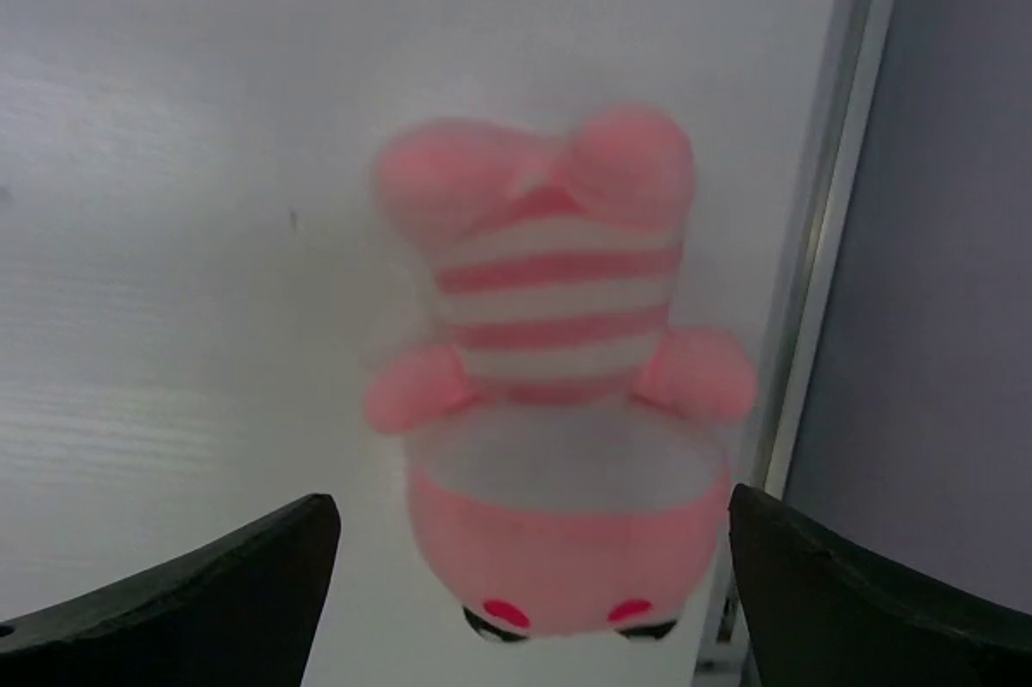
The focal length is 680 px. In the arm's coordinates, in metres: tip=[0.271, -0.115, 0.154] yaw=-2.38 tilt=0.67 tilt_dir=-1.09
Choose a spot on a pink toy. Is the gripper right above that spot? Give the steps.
Pink toy: at (569, 470)
Going straight down, the gripper lands at: (488, 418)
Gap right in the image ≈ 0.022 m
Gap up in the image ≈ -0.013 m
Image right, in the arm's axes = (cos(yaw), sin(yaw)) = (cos(-2.38), sin(-2.38)) = (-0.724, -0.690)
Image up, in the arm's axes = (-sin(yaw), cos(yaw)) = (0.690, -0.724)
Move = gap right * image right + gap up * image up = 0.022 * (-0.724, -0.690) + (-0.013) * (0.690, -0.724) = (-0.025, -0.006) m
Goal = tip + move = (0.271, -0.115) + (-0.025, -0.006) = (0.246, -0.121) m
Length of the move = sqrt((-0.025)^2 + (-0.006)^2) = 0.026 m
Lined up (within 0.02 m)? 0.026 >= 0.02, so no
